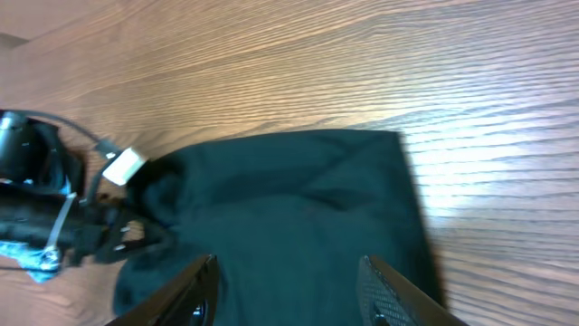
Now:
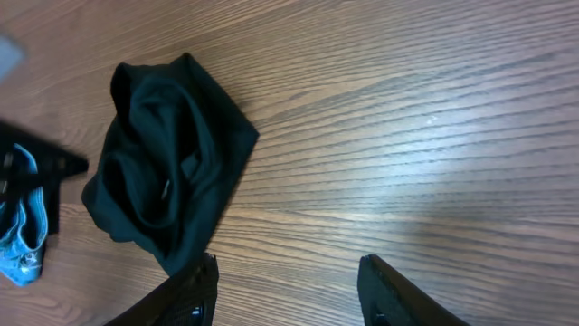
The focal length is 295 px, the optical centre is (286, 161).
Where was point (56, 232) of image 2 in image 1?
hidden
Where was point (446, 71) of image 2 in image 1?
[473, 109]
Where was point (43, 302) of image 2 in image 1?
[58, 300]
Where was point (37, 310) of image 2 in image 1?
[51, 307]
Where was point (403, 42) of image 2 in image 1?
[430, 77]
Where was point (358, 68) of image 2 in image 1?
[385, 99]
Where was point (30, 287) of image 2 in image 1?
[47, 284]
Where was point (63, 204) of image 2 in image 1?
hidden
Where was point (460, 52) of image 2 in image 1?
[487, 91]
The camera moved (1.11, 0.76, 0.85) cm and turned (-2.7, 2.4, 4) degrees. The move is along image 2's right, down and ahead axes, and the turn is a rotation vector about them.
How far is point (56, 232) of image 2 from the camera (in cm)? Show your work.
Same point in image 1: hidden, so can't triangulate
Estimated depth ≈ 49.4 cm
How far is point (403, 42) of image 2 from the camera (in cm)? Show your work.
Same point in image 1: (430, 77)
Lens distortion: small
Corrected for the turn = (430, 77) rotated by (2.7, -2.4, -4) degrees = (410, 54)
Shift in y = 54 − 42 = 12 px
Pixels from centre = 54 − 161 = -107 px
Depth = (focal length × move down − pixels from centre × move ahead) / shift = (295 × 0.76 − (-107) × 0.85) / 12 = (224.2 − (-90.95)) / 12 = 315.15 / 12 = 26.3 cm
